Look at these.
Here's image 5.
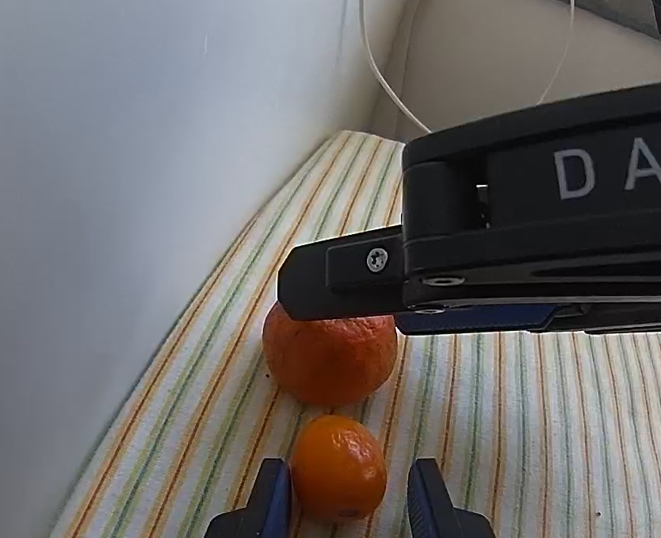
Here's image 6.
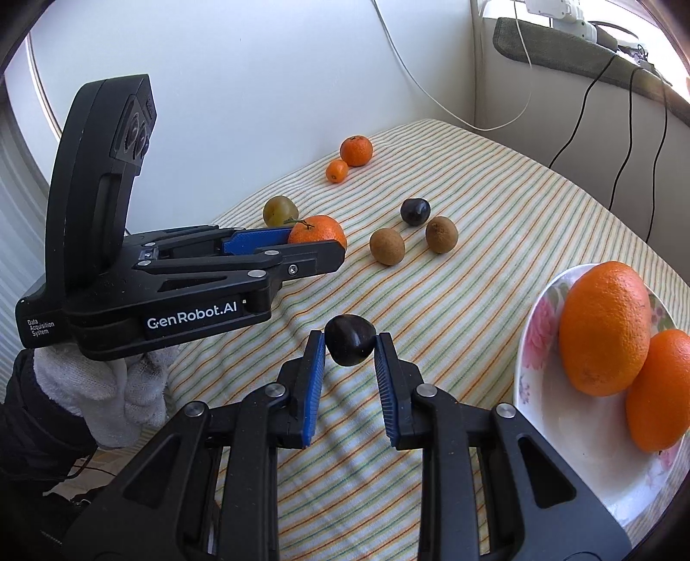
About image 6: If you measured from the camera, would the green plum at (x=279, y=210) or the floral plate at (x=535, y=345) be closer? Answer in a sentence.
In the comparison between the green plum at (x=279, y=210) and the floral plate at (x=535, y=345), the closer to the camera is the floral plate.

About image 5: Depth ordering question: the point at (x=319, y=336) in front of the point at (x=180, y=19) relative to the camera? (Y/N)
N.

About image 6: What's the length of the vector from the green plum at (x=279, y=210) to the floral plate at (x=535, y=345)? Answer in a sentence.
Going straight from the green plum at (x=279, y=210) to the floral plate at (x=535, y=345) covers 22.0 centimetres.

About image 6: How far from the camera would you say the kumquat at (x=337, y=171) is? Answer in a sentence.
From where the picture was taken, the kumquat at (x=337, y=171) is about 27.2 centimetres away.

